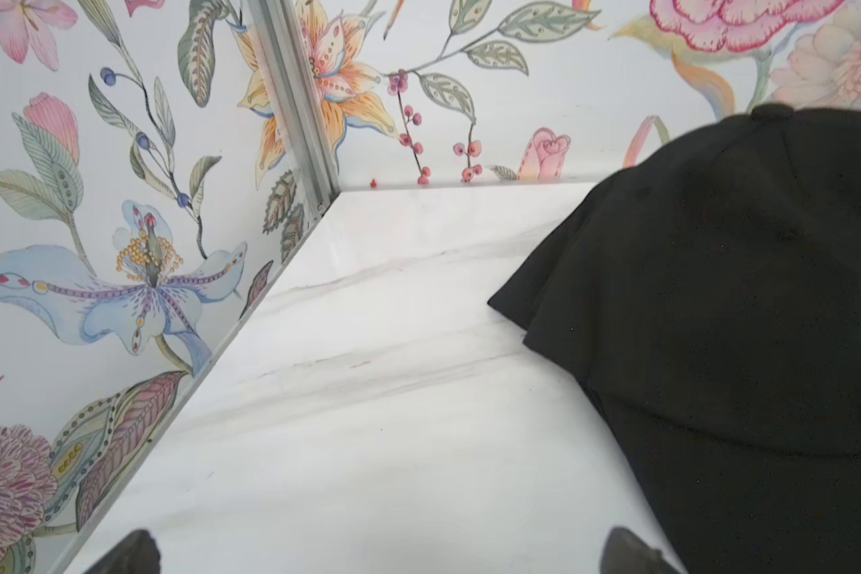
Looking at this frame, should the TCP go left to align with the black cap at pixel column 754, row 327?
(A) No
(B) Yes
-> (A)
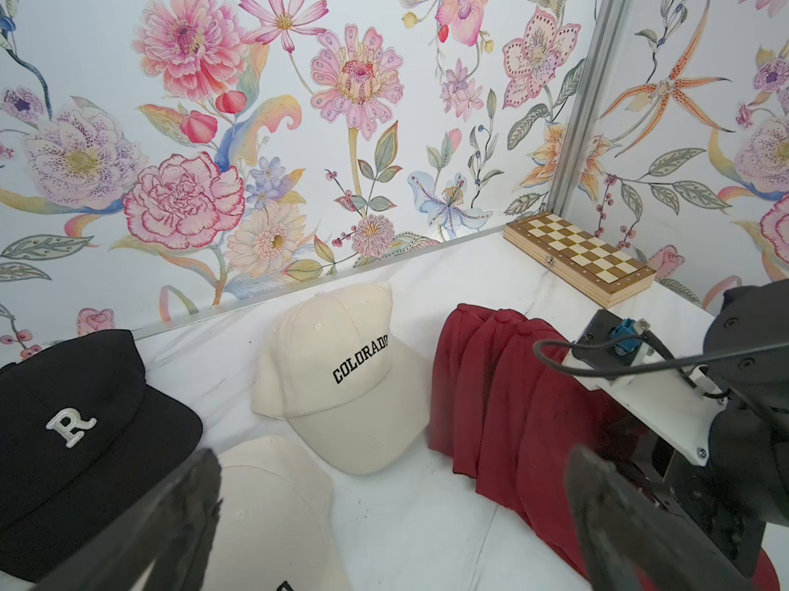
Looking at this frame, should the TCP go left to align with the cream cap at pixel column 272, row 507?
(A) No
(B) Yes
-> (B)
